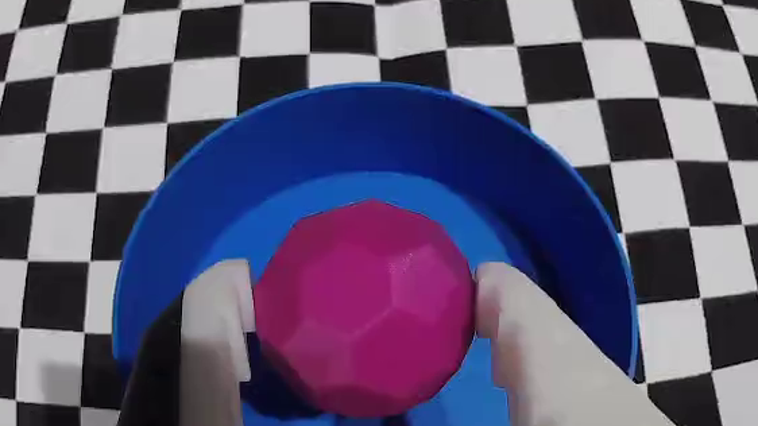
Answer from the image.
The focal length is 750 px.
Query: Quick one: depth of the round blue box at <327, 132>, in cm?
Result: 16.9 cm.
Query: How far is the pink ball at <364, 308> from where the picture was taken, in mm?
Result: 115 mm.
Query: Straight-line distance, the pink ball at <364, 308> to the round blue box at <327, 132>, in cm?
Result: 6.3 cm.
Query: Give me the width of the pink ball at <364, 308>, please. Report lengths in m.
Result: 0.038 m.
